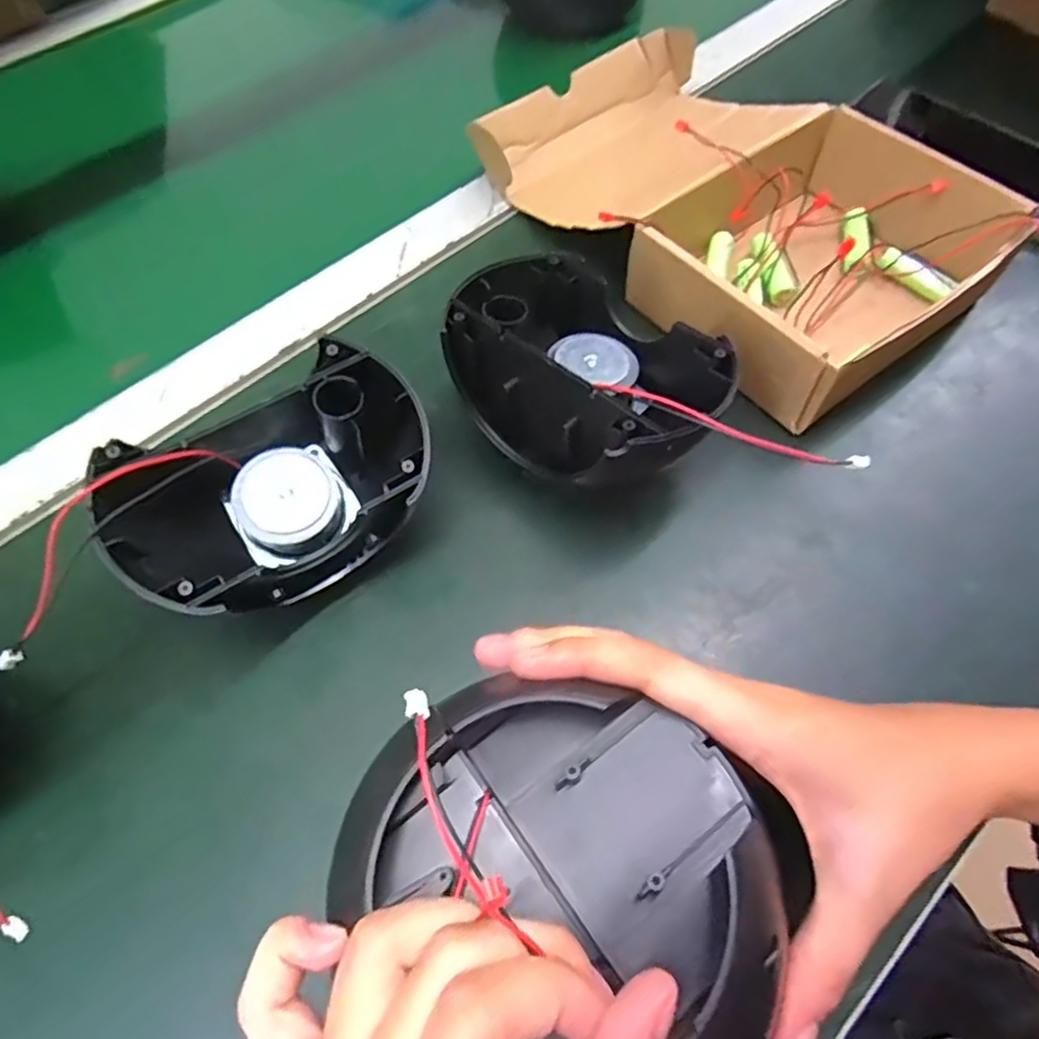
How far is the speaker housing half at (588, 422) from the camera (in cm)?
32.6
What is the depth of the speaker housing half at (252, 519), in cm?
30.1
